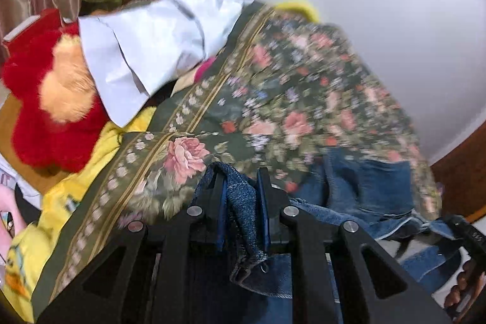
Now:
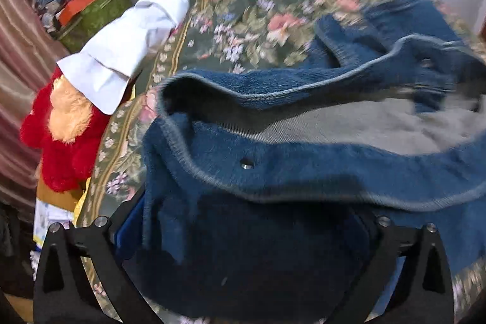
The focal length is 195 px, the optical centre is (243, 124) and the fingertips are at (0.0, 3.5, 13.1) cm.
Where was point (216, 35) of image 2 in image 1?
[245, 108]
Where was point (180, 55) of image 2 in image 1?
[208, 108]
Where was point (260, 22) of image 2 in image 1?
[281, 112]
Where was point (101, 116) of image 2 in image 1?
[101, 112]
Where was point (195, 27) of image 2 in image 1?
[230, 87]
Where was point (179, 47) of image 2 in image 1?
[210, 99]
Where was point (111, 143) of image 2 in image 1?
[124, 172]
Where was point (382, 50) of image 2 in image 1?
[356, 189]
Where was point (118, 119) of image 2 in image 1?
[137, 151]
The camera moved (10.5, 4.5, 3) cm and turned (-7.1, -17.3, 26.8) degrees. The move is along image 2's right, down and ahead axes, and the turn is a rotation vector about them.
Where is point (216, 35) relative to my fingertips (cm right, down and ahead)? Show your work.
Match in image 1: (245, 108)
Lens distortion: small
With the camera's turn undone = (245, 108) rotated by (7.1, 17.3, -26.8) degrees = (290, 69)
Disparity in x = 290 − 216 = 74 px
Pixels from centre = 290 − 243 = 47 px
Depth = (focal length × move right − pixels from centre × move ahead) ÷ disparity = (195 × 10.5 − 47 × 3) ÷ 74 = (2047.5 − 141) ÷ 74 = 1906.5 ÷ 74 = 25.8 cm
Right of the camera ≈ -3.9 cm
Down from the camera ≈ -12.9 cm
From the fingertips = (right, down, depth) − fingertips = (-3.9, -12.9, 25.8) − (0.0, 3.5, 13.1) = (-3.9, -16.4, 12.7) cm
Is that point where the fingertips would close? no
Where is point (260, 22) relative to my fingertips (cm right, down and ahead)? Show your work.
Match in image 1: (281, 112)
Lens distortion: large, but it mostly cancels out here
With the camera's turn undone = (281, 112) rotated by (7.1, 17.3, -26.8) degrees = (330, 53)
Disparity in x = 330 − 260 = 70 px
Pixels from centre = 330 − 243 = 87 px
Depth = (focal length × move right − pixels from centre × move ahead) ÷ disparity = (195 × 10.5 − 87 × 3) ÷ 70 = (2047.5 − 261) ÷ 70 = 1786.5 ÷ 70 = 25.5 cm
Right of the camera ≈ 2.5 cm
Down from the camera ≈ -14.7 cm
From the fingertips = (right, down, depth) − fingertips = (2.5, -14.7, 25.5) − (0.0, 3.5, 13.1) = (2.5, -18.2, 12.4) cm
Is that point where the fingertips would close? no
